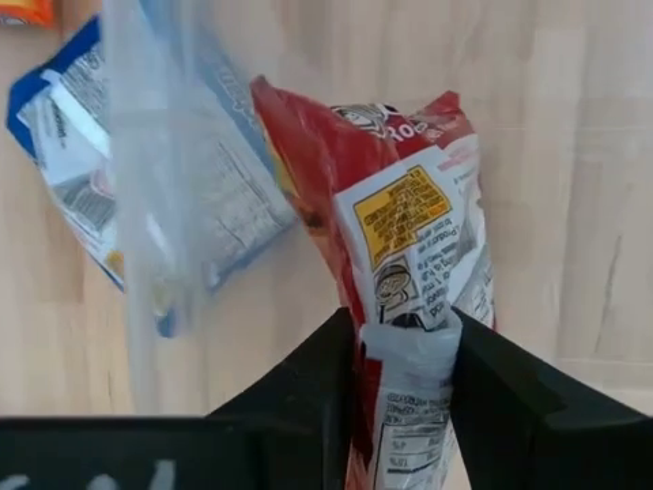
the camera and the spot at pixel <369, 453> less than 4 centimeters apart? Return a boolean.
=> false
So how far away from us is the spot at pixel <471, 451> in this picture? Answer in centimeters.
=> 8.2 centimeters
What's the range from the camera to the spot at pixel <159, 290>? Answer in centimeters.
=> 22.7 centimeters
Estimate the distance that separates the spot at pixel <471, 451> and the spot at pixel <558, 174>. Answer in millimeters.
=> 156 millimeters
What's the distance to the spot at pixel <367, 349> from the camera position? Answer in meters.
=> 0.081 meters
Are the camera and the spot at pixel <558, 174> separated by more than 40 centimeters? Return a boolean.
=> false
